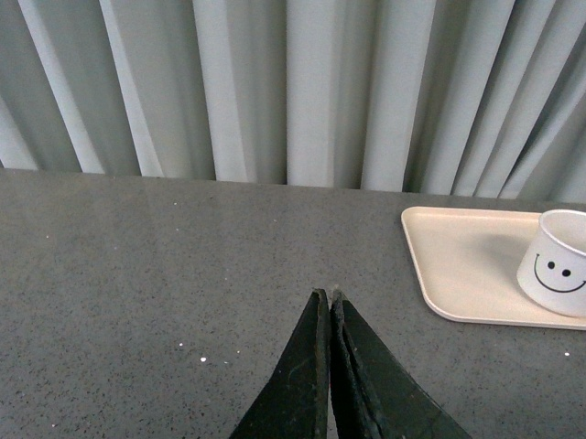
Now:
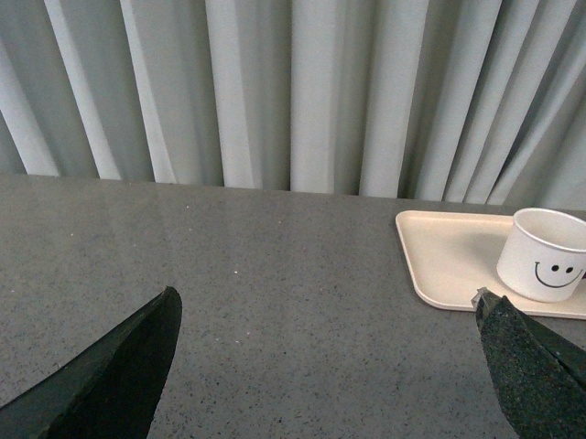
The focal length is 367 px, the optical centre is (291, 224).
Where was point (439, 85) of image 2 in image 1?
[450, 68]
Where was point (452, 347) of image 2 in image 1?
[468, 368]
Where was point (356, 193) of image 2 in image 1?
[358, 186]
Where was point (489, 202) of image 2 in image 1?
[502, 196]
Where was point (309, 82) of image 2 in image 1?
[306, 66]
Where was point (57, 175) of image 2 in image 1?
[35, 168]
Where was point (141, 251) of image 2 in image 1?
[122, 254]
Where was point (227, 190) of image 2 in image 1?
[218, 185]
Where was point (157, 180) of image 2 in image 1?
[144, 173]
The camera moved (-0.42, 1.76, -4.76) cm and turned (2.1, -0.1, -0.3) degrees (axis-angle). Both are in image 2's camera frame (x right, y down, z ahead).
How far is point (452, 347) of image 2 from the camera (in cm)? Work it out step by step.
In image 1: (468, 368)
Lens distortion: small
Without the rotation = (468, 368) rotated by (-2.1, 0.1, 0.3) degrees = (471, 385)
Shift in y = 385 - 347 = 38 px
Pixels from centre = 385 - 224 = 161 px
Depth = (focal length * move down - pixels from centre * move ahead) / shift = (367 * 1.76 - 161 * (-4.76)) / 38 = (645.92 - (-766.36)) / 38 = 1412.28 / 38 = 37.2 cm
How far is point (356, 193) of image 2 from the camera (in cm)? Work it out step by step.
In image 1: (358, 186)
Lens distortion: small
Without the rotation = (358, 186) rotated by (-2.1, 0.1, 0.3) degrees = (359, 200)
Shift in y = 200 - 193 = 7 px, too small to triangulate
Estimated depth: about 72.2 cm
